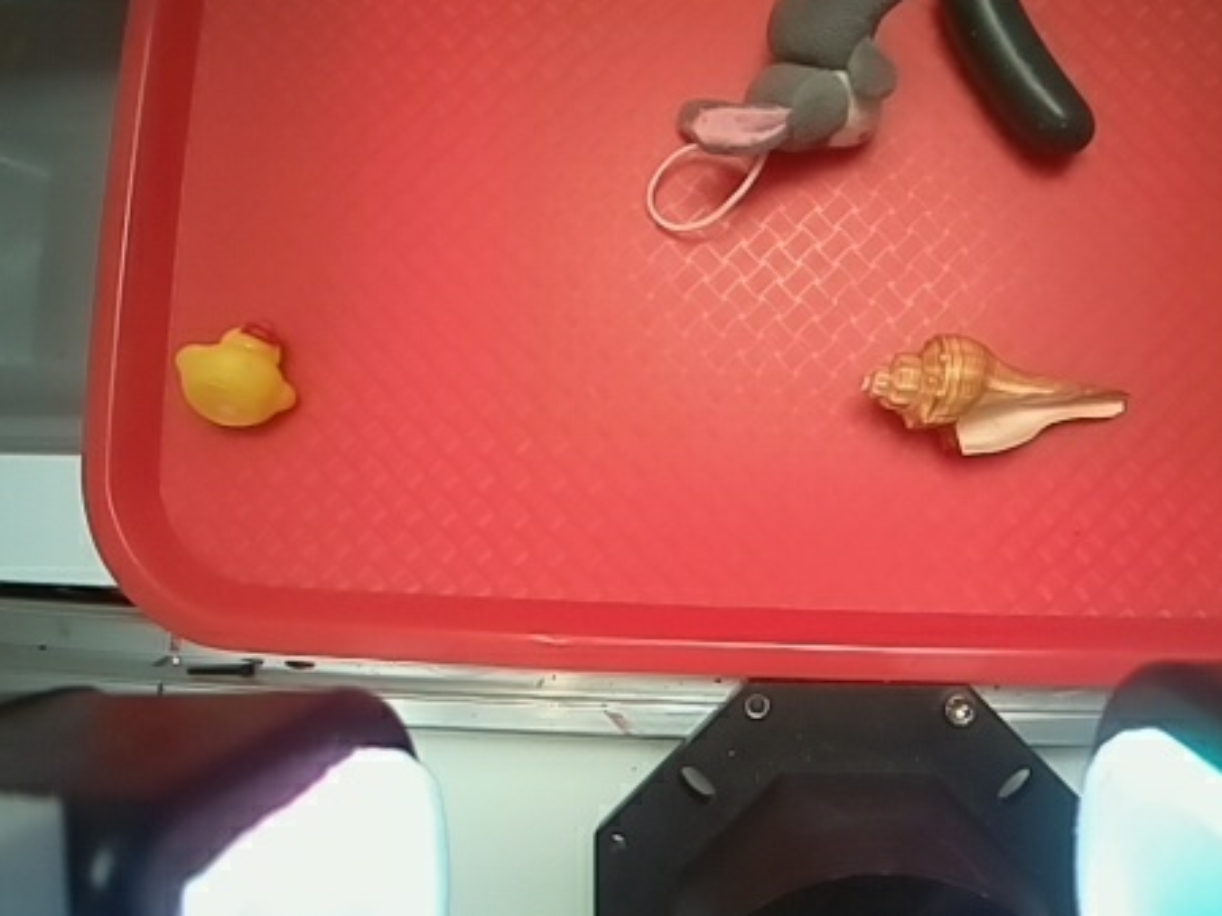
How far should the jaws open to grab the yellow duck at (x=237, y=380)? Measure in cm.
I'd estimate 3 cm.

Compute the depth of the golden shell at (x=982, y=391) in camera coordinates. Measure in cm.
Looks like 28 cm.

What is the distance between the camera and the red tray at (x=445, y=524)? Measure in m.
0.30 m, roughly.

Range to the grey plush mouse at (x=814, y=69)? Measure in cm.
I'd say 28 cm.

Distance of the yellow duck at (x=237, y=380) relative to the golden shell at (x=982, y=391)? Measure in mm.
I get 239 mm.

